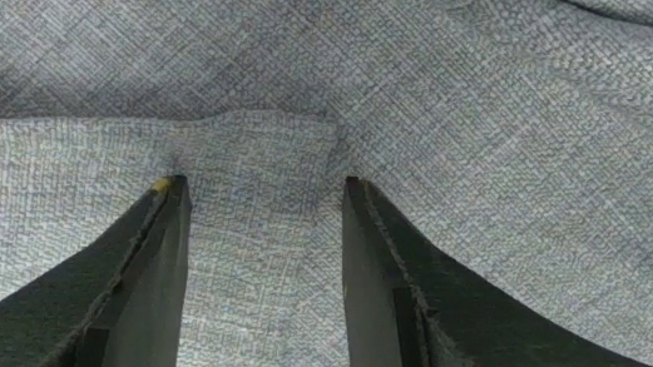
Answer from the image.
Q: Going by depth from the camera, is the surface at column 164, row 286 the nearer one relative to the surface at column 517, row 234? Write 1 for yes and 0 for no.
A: 1
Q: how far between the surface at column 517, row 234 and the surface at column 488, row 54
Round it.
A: about 4 cm
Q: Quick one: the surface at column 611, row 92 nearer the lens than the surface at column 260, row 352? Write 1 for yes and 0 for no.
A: 1
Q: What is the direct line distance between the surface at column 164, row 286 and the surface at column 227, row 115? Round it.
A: about 5 cm
